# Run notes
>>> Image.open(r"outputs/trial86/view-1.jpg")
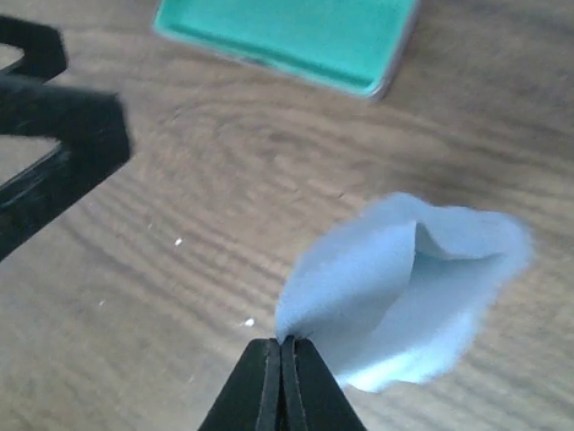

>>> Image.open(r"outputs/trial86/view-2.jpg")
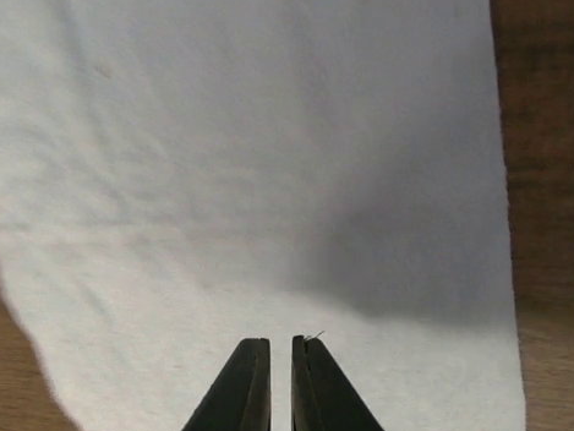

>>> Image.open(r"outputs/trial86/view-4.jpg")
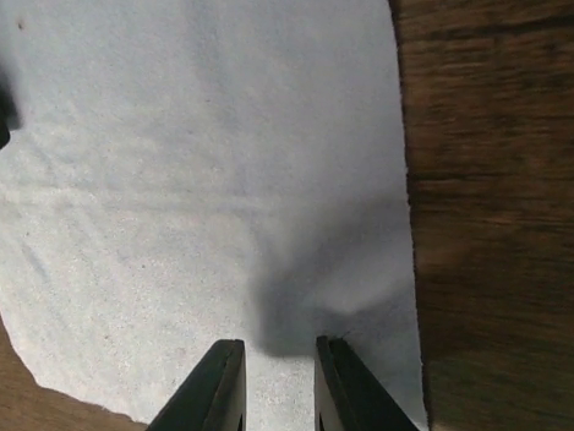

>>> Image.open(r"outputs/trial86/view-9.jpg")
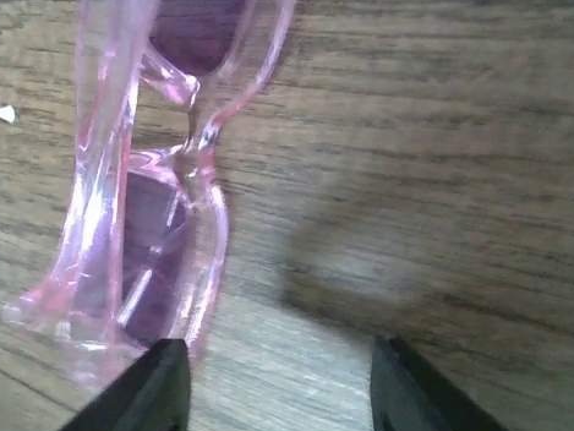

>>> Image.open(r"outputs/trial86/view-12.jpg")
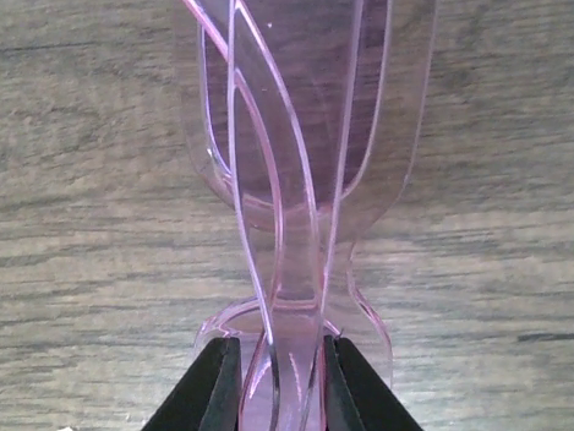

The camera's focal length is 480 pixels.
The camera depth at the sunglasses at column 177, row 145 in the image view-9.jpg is 11 cm.
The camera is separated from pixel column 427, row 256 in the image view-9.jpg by 9 cm.
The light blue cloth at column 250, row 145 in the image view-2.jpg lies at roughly 10 cm from the camera.
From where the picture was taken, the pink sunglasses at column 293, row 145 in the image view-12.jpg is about 13 cm away.
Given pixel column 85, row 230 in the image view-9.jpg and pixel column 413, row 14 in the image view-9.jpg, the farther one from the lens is pixel column 85, row 230 in the image view-9.jpg.
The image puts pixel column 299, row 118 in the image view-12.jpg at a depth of 13 cm.
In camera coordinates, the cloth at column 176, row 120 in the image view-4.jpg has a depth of 9 cm.
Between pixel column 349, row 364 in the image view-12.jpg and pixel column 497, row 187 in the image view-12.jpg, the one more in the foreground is pixel column 349, row 364 in the image view-12.jpg.
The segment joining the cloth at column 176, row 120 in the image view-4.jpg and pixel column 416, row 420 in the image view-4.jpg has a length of 7 cm.
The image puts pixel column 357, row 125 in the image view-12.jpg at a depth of 13 cm.
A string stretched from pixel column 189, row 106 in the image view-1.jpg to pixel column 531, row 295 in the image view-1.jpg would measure 22 cm.
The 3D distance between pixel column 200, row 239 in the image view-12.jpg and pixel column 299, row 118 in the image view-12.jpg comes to 5 cm.
